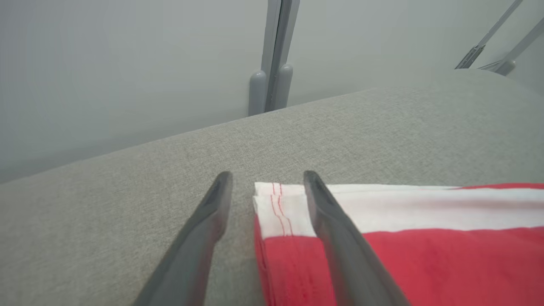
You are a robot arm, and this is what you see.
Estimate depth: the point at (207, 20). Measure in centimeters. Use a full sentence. Along the camera's viewing axis, the point at (207, 20) is 29.0 cm out.
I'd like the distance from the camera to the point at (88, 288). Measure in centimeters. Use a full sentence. Relative to the camera, the point at (88, 288) sits at a depth of 9.4 cm.
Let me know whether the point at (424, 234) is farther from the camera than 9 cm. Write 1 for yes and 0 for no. 1
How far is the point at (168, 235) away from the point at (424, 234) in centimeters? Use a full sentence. Between the point at (168, 235) and the point at (424, 234), the distance is 15.7 cm.
